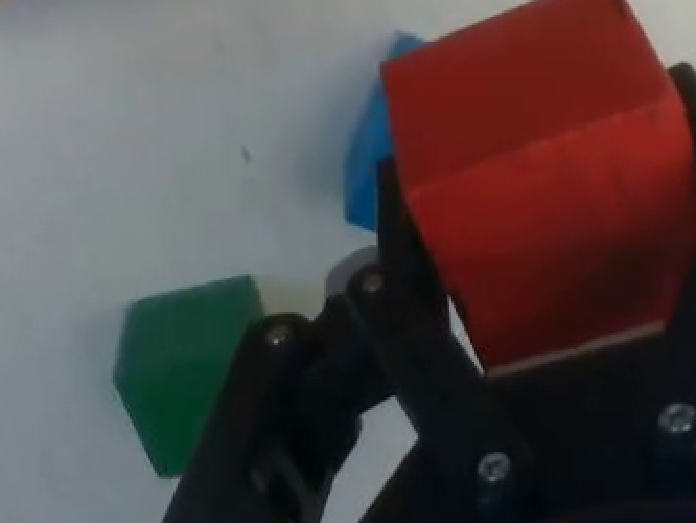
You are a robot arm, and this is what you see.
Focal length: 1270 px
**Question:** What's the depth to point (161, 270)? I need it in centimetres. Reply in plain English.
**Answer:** The camera is separated from point (161, 270) by 47.9cm.

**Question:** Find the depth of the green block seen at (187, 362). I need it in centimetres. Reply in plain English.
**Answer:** The estimated depth of the green block seen at (187, 362) from the camera is 44.3cm.

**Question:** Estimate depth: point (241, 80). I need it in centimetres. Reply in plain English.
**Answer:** Seen from the camera, point (241, 80) lies at a depth of 43.9cm.

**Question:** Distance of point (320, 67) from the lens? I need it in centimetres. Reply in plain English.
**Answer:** From the lens, point (320, 67) is about 43.6cm away.

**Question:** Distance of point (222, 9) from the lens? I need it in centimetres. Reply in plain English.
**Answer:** The depth at point (222, 9) is 42.6cm.

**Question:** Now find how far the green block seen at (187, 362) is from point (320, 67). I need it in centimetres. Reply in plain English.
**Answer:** As the crow flies, point (320, 67) to the green block seen at (187, 362) is 11.1cm.

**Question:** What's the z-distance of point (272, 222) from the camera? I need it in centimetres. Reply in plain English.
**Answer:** The camera's distance to point (272, 222) comes out to 46.8cm.

